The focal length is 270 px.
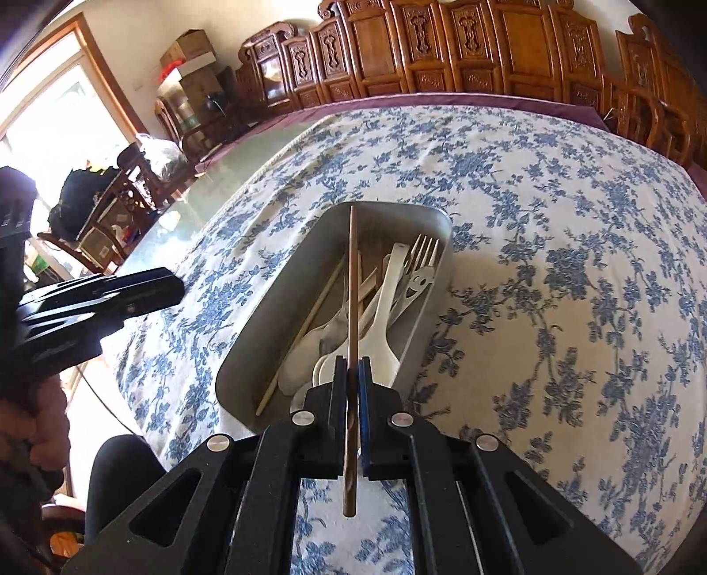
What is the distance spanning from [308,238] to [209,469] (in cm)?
20.9

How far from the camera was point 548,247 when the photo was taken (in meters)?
0.212

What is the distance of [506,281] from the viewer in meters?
0.209

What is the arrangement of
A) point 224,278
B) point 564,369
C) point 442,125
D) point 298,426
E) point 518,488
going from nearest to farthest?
point 518,488 < point 298,426 < point 564,369 < point 224,278 < point 442,125

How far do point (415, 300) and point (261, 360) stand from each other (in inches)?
5.41

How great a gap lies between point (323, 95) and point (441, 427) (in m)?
1.609

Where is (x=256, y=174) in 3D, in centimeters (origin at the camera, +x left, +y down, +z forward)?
(20.8, -27.1, 52.3)

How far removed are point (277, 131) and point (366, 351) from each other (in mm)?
811

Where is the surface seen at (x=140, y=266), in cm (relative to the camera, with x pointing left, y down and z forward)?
(50.7, -7.8, 50.6)

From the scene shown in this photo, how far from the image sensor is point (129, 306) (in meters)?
0.112

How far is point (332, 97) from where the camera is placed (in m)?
1.185

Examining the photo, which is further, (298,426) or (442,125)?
(442,125)

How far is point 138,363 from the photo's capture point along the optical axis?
30.3 cm

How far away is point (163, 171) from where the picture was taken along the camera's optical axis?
52.27 inches

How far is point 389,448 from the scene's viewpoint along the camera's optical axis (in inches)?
2.76

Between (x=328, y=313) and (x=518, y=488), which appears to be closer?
(x=518, y=488)

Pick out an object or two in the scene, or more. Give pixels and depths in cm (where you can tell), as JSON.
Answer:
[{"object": "metal tray", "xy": [248, 350], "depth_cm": 20.0}, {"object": "brown chopstick", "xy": [352, 283]}]

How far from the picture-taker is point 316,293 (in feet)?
0.844
